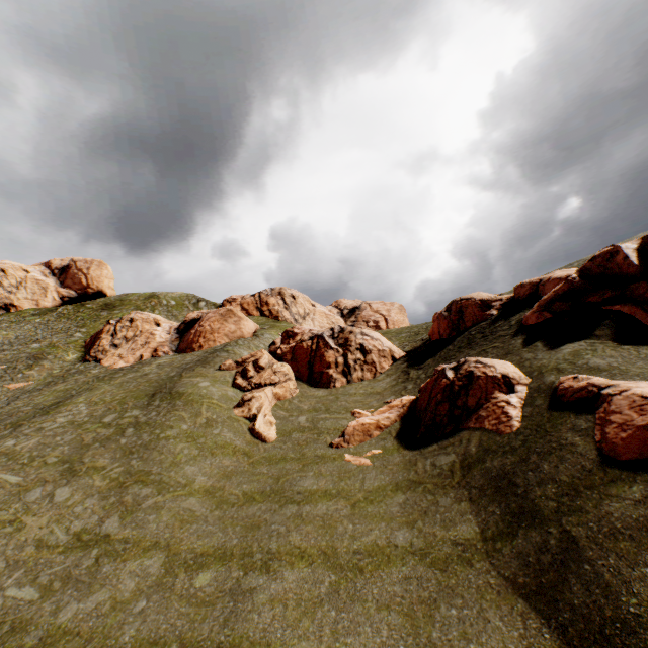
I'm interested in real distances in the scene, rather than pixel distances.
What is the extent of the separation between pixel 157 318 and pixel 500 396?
43503 millimetres

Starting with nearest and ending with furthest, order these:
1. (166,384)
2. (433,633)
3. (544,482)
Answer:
(433,633) < (544,482) < (166,384)

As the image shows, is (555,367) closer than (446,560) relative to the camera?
No

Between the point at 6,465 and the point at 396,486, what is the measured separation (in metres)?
20.7

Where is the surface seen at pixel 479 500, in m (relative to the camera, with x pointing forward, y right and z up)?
(10.59, 5.08, -5.78)

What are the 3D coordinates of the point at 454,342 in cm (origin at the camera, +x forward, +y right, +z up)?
(2588, 1039, -150)

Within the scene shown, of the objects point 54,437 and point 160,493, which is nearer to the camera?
point 160,493

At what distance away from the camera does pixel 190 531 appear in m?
12.8

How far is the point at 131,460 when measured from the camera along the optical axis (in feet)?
57.0

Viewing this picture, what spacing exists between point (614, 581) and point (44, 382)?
4389cm

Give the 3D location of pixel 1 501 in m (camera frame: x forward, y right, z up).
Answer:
(14.94, -14.87, -8.19)

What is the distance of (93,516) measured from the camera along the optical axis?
14.0m

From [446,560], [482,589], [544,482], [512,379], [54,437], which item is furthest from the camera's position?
[54,437]

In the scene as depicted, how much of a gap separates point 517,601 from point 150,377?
1157 inches

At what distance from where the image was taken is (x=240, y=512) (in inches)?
530

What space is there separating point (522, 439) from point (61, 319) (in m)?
68.3

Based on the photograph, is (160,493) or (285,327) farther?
(285,327)

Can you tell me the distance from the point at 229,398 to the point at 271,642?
1680cm

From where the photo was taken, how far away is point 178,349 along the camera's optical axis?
37.7 meters

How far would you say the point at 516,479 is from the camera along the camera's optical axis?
1038 centimetres

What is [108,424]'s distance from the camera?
68.1 feet

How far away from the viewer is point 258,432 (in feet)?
65.1

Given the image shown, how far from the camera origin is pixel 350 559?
10016 millimetres
